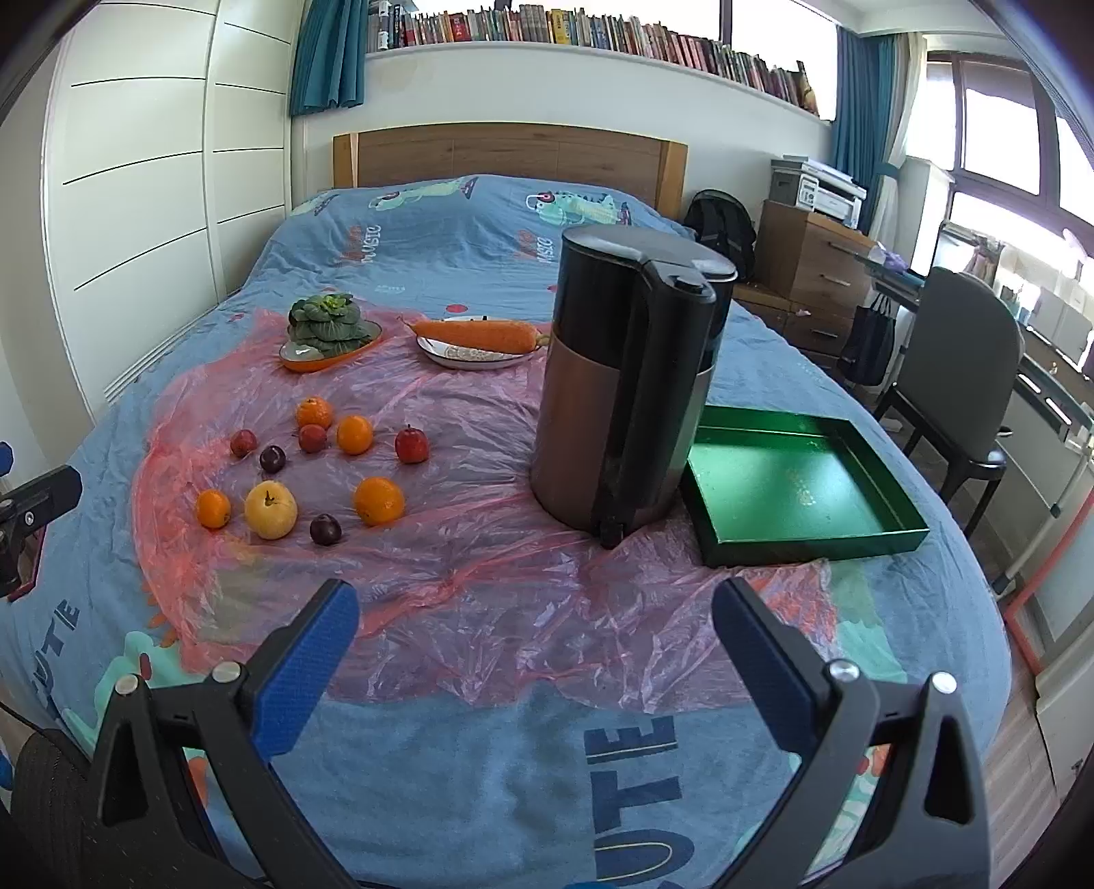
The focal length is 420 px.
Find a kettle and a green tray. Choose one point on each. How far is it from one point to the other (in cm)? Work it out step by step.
Kettle: pixel (647, 415), depth ≈ 22.2 cm
Green tray: pixel (772, 485), depth ≈ 40.7 cm
Difference across the image ≈ 20.6 cm
Depth difference = 40.7 - 22.2 = 18.5 cm
Total distance = sqrt(difference across the image^2 + depth difference^2) = sqrt(20.6^2 + 18.5^2) = 27.7 cm
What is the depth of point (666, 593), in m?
0.288
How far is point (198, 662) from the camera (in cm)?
20.9
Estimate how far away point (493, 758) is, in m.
0.205
